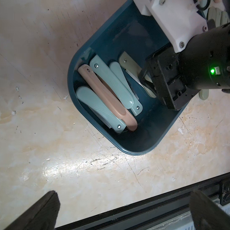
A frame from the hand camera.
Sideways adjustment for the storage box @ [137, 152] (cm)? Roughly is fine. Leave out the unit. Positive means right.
2
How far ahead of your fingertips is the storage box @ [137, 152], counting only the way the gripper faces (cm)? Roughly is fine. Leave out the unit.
10
